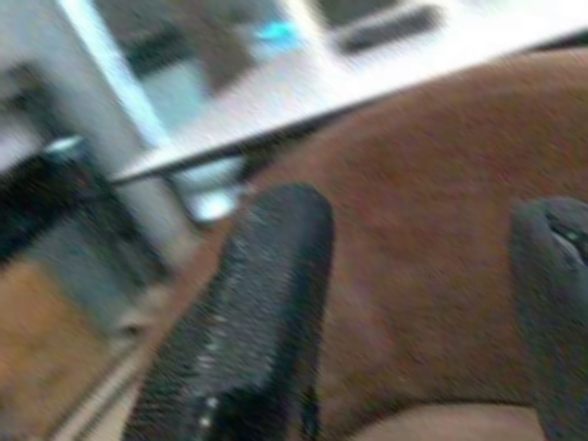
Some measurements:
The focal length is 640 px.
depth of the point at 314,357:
0.07 metres
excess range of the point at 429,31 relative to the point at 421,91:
0.27 metres
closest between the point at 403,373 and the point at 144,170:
The point at 403,373
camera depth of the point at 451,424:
0.75 metres
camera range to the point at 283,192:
0.10 metres
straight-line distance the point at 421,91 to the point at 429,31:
0.32 metres
